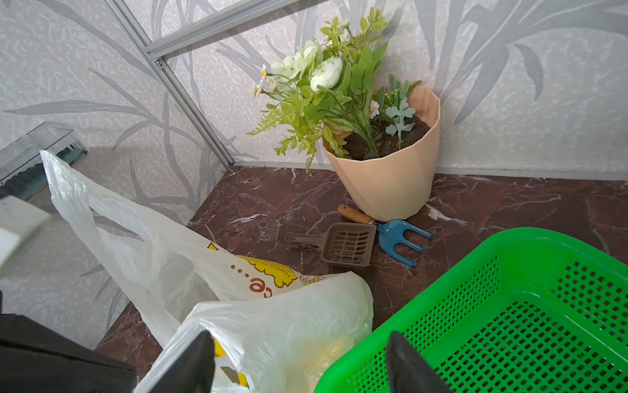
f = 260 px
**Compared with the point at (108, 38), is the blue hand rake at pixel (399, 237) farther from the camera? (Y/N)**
N

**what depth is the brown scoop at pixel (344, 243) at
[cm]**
Relative to the camera, the brown scoop at pixel (344, 243) sits at a depth of 53.6 cm.

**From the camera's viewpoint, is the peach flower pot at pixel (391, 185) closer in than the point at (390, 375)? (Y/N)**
N

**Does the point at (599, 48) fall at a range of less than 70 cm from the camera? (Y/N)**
Y

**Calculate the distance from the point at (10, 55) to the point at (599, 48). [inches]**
A string stretched from the point at (10, 55) to the point at (599, 48) would measure 39.7 in.

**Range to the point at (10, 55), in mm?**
The range from the camera to the point at (10, 55) is 480 mm.

